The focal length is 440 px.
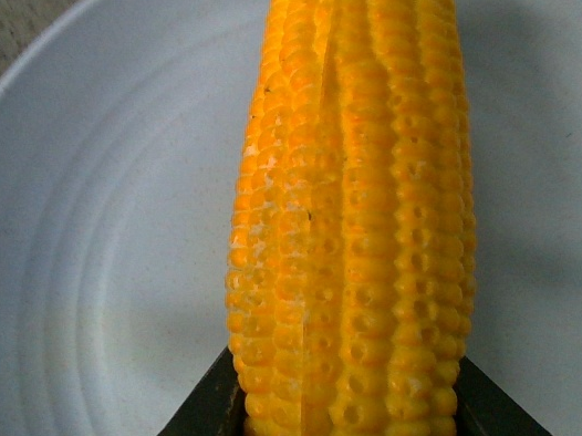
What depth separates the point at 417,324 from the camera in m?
0.067

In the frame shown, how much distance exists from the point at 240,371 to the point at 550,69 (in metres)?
0.125

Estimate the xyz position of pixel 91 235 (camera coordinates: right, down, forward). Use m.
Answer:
(-0.060, 0.005, 0.132)

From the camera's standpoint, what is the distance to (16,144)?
122 millimetres

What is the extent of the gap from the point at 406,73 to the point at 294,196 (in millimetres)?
30

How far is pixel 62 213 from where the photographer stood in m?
0.130

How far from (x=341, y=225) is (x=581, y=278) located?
3.72 inches

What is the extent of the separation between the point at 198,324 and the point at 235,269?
0.188 ft

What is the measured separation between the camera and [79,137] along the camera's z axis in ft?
0.427

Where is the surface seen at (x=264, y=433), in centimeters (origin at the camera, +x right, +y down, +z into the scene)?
(-0.4, 3.4, 6.7)

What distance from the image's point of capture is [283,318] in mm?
68

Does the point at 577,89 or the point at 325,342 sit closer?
the point at 325,342

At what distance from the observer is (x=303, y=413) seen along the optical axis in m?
0.064

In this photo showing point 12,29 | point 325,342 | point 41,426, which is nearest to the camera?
point 325,342

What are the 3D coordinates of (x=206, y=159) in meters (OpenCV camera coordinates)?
(-0.026, -0.018, 0.137)

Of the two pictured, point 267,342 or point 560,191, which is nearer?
point 267,342

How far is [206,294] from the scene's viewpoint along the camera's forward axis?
0.421 feet

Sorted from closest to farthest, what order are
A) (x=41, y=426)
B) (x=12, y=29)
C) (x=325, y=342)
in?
(x=325, y=342) < (x=41, y=426) < (x=12, y=29)

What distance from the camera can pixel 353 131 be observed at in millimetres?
73

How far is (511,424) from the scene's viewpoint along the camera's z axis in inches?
2.55

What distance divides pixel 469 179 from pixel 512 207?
5.9cm

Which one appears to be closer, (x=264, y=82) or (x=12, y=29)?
(x=264, y=82)

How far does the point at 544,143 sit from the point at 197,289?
0.113 metres
